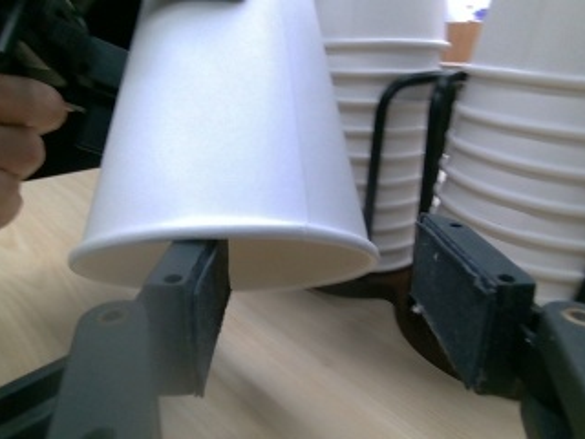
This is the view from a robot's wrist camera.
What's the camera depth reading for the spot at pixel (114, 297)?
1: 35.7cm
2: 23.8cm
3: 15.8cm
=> 2
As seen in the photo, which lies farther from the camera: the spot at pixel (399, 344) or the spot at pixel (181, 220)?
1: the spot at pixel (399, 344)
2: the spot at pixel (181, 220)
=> 1
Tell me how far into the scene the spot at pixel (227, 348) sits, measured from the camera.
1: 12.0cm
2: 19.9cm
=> 2
